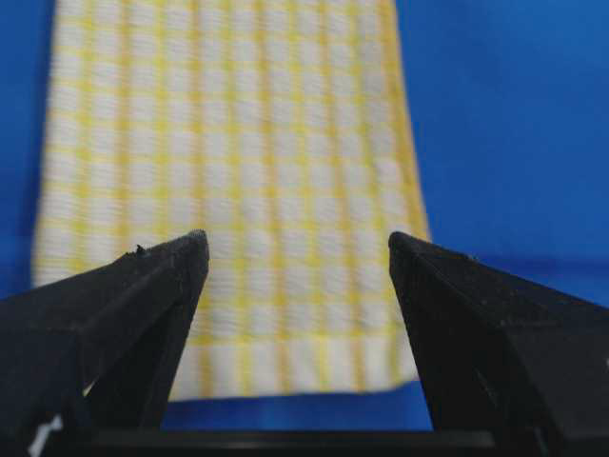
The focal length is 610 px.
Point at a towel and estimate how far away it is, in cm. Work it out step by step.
Position in the image: (245, 121)
Endpoints: (41, 199), (421, 199)
Apparent size = 421 - 41 = 380 px
Real size ≈ 13.9 cm
Distance from the camera = focal length · real size / apparent size = 610 · 13.9 / 380 = 22.3 cm
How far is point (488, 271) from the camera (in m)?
0.126
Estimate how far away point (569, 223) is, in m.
0.248
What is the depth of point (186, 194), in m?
0.219
